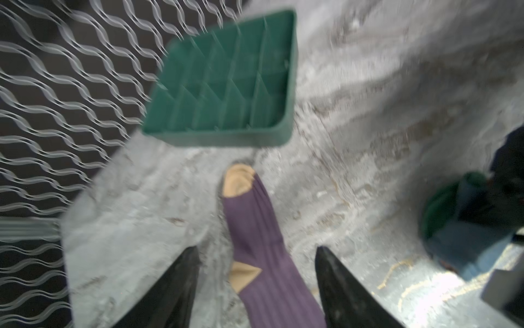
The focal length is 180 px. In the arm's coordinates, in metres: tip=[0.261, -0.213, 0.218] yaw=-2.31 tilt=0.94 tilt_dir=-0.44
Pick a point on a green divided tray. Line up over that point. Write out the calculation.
Green divided tray: at (211, 116)
Going straight down, the gripper lands at: (308, 248)
Error right in the picture ≈ -0.158 m
Error up in the picture ≈ 0.225 m
Picture right, in the arm's axes = (cos(yaw), sin(yaw)) = (cos(-2.31), sin(-2.31)) = (-0.674, -0.739)
Picture up, in the arm's axes = (-sin(yaw), cos(yaw)) = (0.739, -0.674)
Move = error right × picture right + error up × picture up = -0.158 × (-0.674, -0.739) + 0.225 × (0.739, -0.674) = (0.273, -0.035) m
New position = tip + move = (0.261, -0.213) + (0.273, -0.035) = (0.534, -0.248) m
Length of the move = √(0.273² + (-0.035)²) = 0.275 m
Lined up before moving (within 0.02 m)? 0.275 ≥ 0.02, so no
